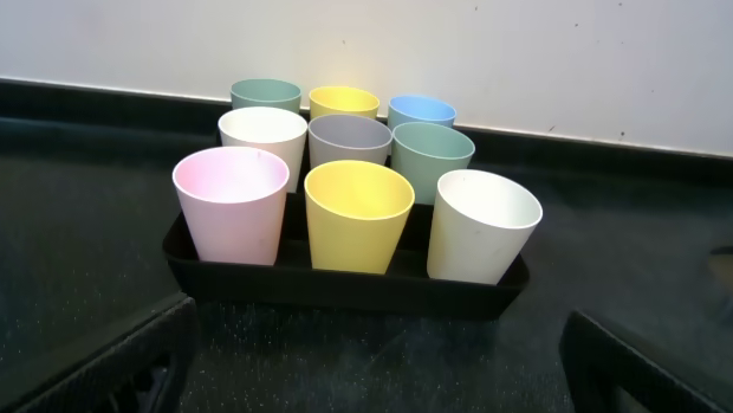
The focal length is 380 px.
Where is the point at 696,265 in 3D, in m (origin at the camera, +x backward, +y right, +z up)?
(-0.409, 0.352, -0.063)

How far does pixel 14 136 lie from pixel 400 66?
475 mm

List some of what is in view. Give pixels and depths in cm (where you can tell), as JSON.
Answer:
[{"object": "black tray", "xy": [345, 290], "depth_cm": 27.5}, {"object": "yellow cup", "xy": [358, 212]}, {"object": "pink cup", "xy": [232, 206], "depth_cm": 23.3}, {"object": "white cup", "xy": [485, 224], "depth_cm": 25.6}]

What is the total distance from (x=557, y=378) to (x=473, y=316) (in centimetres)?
6.8

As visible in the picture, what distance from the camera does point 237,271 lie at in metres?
0.259

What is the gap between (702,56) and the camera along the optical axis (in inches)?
20.57

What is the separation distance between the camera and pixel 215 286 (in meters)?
0.270

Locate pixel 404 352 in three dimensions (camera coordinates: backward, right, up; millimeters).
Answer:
(-266, 27, -101)

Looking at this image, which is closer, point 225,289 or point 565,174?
point 225,289

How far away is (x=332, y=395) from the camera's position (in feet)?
0.760

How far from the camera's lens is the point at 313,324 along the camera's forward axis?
0.900 ft

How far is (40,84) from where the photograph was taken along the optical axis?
1.558 feet

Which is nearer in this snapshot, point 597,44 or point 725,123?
point 597,44

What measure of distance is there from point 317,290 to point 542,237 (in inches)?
10.37

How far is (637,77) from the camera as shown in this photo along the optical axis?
53.3 cm

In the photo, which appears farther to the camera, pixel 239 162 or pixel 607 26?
pixel 607 26

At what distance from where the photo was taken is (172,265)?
0.256 meters

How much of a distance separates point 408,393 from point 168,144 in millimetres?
407
